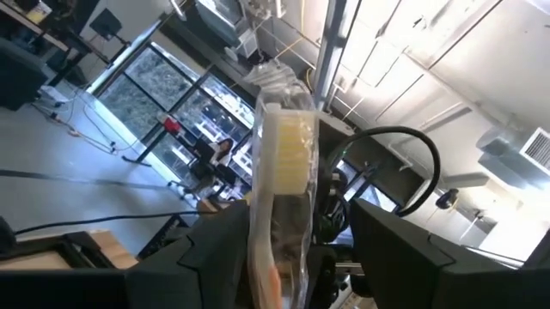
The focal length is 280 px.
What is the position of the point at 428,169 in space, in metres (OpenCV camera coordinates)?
(2.265, 0.185, 4.136)

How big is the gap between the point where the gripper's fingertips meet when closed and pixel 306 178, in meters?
0.018

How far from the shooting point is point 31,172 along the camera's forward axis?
2.220 m

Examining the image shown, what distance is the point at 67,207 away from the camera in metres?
2.197

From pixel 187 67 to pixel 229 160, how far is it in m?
1.860

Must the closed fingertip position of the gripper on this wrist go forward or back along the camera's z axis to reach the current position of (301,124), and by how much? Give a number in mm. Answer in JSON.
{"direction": "back", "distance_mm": 18}

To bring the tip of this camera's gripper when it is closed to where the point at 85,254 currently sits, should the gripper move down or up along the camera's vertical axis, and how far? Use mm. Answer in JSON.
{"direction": "down", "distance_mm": 188}

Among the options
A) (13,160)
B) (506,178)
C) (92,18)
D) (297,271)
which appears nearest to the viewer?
(297,271)

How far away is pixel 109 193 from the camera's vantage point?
2.885 metres

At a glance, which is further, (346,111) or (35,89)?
(346,111)

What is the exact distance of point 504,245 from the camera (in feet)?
10.595

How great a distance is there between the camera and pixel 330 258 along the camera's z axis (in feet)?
0.641

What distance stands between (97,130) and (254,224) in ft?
15.831

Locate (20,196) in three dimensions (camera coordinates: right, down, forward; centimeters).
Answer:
(-179.1, 27.3, 192.3)

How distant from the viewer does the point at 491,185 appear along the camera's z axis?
337.0 cm

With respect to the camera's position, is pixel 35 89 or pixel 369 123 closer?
pixel 35 89

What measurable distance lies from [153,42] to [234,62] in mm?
1449

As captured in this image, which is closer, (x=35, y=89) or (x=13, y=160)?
(x=13, y=160)

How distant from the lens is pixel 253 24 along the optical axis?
419.2 centimetres

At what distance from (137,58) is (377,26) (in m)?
3.951

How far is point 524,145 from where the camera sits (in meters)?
2.241

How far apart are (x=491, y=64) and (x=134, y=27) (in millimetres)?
4734

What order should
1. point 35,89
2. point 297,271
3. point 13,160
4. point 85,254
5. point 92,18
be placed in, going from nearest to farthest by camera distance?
point 297,271, point 85,254, point 13,160, point 35,89, point 92,18

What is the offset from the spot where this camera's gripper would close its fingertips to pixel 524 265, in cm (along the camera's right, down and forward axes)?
(45.2, 18.4, 40.5)

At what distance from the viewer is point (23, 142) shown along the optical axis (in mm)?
2520

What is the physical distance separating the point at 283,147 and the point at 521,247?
13.458ft

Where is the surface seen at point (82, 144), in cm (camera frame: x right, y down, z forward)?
(-240.7, -15.5, 341.0)
